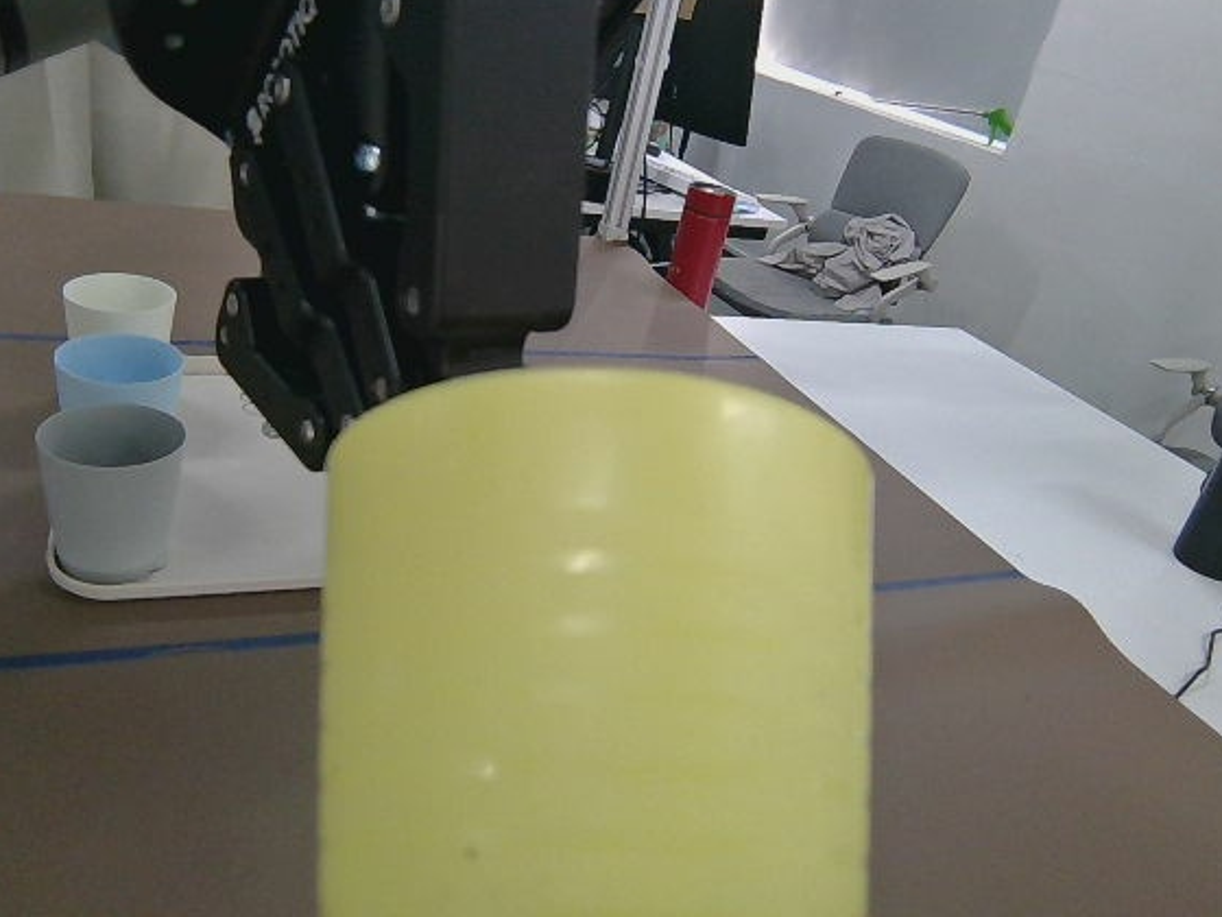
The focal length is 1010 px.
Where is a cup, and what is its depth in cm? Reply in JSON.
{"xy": [123, 544], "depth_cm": 56.2}
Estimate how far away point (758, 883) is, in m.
0.124
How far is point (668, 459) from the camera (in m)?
0.129
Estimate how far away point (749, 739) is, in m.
0.126
